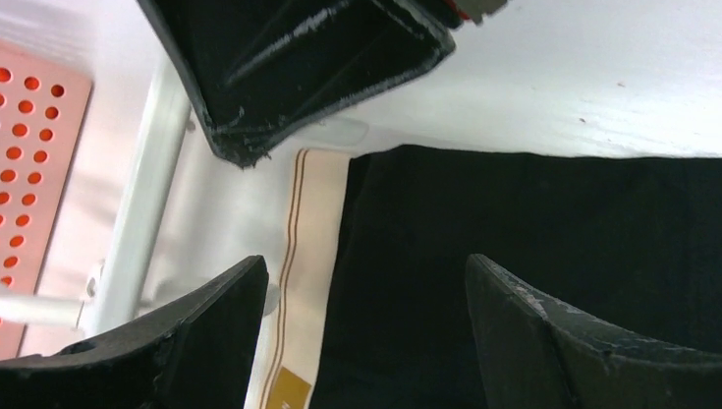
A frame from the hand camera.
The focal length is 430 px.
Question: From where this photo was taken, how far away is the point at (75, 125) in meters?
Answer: Maybe 0.295m.

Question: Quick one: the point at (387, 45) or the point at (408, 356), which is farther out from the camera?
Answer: That would be the point at (408, 356).

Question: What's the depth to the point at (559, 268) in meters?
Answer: Around 0.182m.

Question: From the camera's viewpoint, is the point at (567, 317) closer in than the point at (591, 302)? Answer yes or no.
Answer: yes

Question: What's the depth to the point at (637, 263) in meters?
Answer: Somewhere near 0.171m.

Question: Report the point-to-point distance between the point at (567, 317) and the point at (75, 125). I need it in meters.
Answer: ~0.327m

